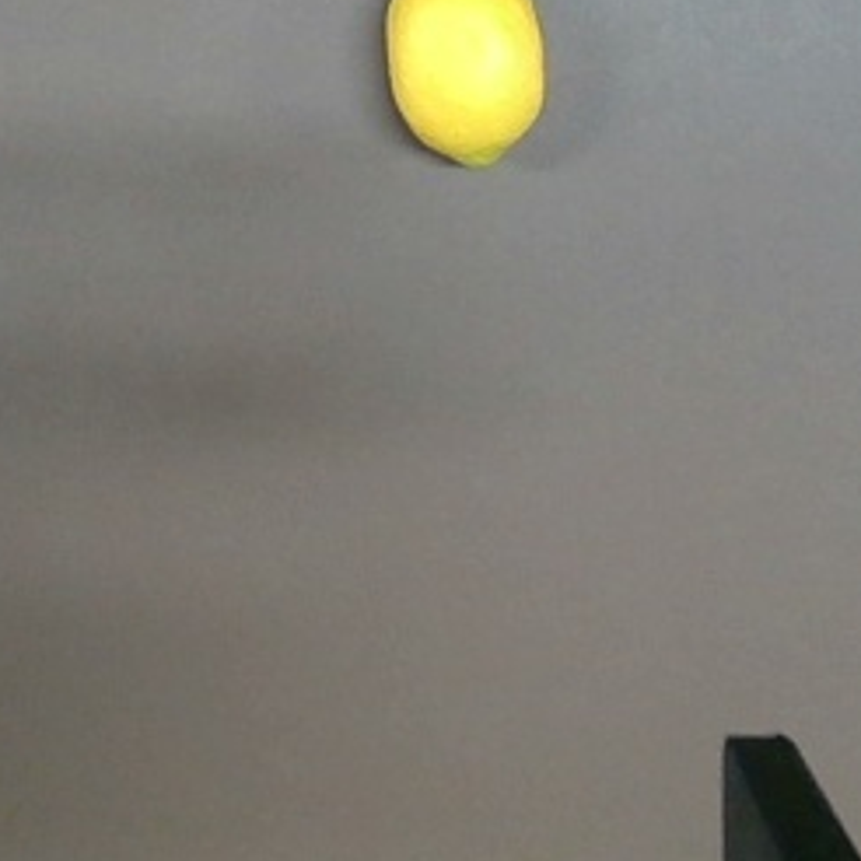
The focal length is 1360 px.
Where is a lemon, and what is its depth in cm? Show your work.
Pixel: (460, 15)
Opposite edges: (390, 55), (540, 41)
Size in the image = √((540 − 390)² + (55 − 41)²) = 151 px
True size ≈ 5.8 cm
Distance = focal length × true size ÷ size in the image = 1360 × 5.8 ÷ 151 = 52.2 cm
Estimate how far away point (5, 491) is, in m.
0.598
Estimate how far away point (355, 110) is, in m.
0.569
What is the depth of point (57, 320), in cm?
58.6
